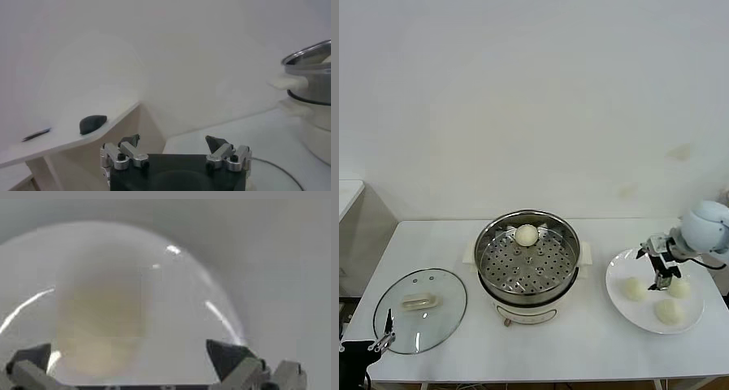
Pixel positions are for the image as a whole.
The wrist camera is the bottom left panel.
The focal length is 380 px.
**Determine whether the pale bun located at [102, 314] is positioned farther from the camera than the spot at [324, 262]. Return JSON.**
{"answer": false}

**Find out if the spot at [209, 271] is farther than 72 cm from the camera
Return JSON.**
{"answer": false}

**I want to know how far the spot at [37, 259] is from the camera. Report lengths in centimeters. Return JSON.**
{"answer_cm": 31.0}

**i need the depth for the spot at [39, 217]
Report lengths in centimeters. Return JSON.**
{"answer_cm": 32.7}

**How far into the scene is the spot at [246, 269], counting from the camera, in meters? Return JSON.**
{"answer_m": 0.414}

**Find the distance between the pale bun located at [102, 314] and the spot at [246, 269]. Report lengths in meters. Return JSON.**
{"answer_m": 0.162}

